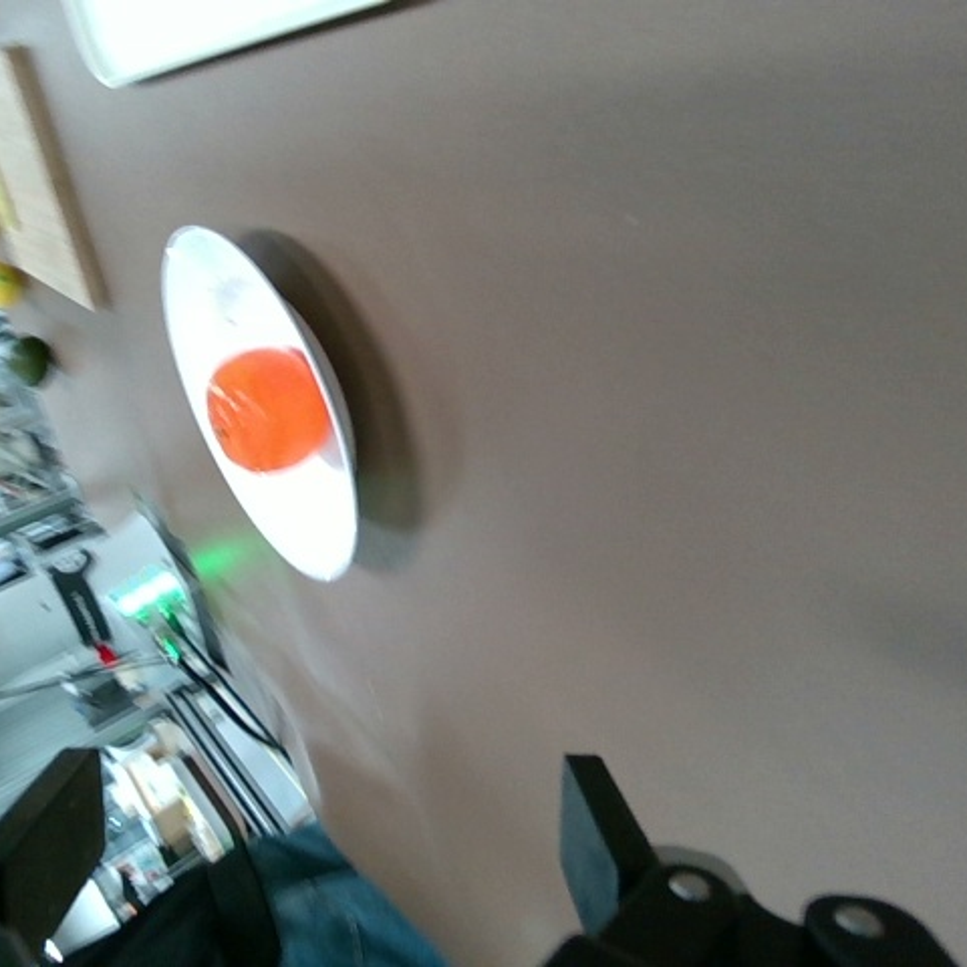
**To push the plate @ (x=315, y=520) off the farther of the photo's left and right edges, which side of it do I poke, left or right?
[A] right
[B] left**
B

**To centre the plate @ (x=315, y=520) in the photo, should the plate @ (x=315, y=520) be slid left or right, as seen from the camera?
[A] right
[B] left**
A

